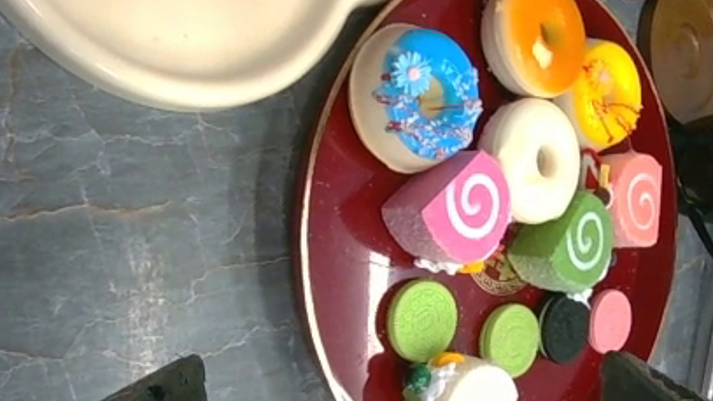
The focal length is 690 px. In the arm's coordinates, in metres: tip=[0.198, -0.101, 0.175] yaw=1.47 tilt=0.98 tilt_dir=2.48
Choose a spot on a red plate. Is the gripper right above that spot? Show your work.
Red plate: at (351, 261)
Spot straight below the gripper: (148, 297)
Gap right in the image: about 0.098 m
Gap up in the image: about 0.010 m
Image right, in the arm's axes = (cos(yaw), sin(yaw)) = (cos(1.47), sin(1.47)) = (0.101, 0.995)
Image up, in the arm's axes = (-sin(yaw), cos(yaw)) = (-0.995, 0.101)
Move = gap right * image right + gap up * image up = 0.098 * (0.101, 0.995) + 0.010 * (-0.995, 0.101) = (0.000, 0.099) m
Target = tip + move = (0.198, -0.101) + (0.000, 0.099) = (0.198, -0.002) m
Length of the move = sqrt(0.000^2 + 0.099^2) = 0.099 m
Lined up (within 0.02 m)? 0.099 >= 0.02, so no
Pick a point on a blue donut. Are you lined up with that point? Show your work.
Blue donut: at (424, 56)
Spot straight below the gripper: (148, 297)
Gap right in the image: about 0.116 m
Gap up in the image: about 0.105 m
Image right, in the arm's axes = (cos(yaw), sin(yaw)) = (cos(1.47), sin(1.47)) = (0.101, 0.995)
Image up, in the arm's axes = (-sin(yaw), cos(yaw)) = (-0.995, 0.101)
Move = gap right * image right + gap up * image up = 0.116 * (0.101, 0.995) + 0.105 * (-0.995, 0.101) = (-0.093, 0.126) m
Target = tip + move = (0.198, -0.101) + (-0.093, 0.126) = (0.105, 0.025) m
Length of the move = sqrt((-0.093)^2 + 0.126^2) = 0.157 m
Lined up (within 0.02 m)? 0.157 >= 0.02, so no
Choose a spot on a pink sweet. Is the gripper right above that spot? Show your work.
Pink sweet: at (447, 218)
Spot straight below the gripper: (148, 297)
Gap right in the image: about 0.131 m
Gap up in the image: about 0.031 m
Image right, in the arm's axes = (cos(yaw), sin(yaw)) = (cos(1.47), sin(1.47)) = (0.101, 0.995)
Image up, in the arm's axes = (-sin(yaw), cos(yaw)) = (-0.995, 0.101)
Move = gap right * image right + gap up * image up = 0.131 * (0.101, 0.995) + 0.031 * (-0.995, 0.101) = (-0.018, 0.133) m
Target = tip + move = (0.198, -0.101) + (-0.018, 0.133) = (0.180, 0.032) m
Length of the move = sqrt((-0.018)^2 + 0.133^2) = 0.134 m
Lined up (within 0.02 m)? 0.134 >= 0.02, so no
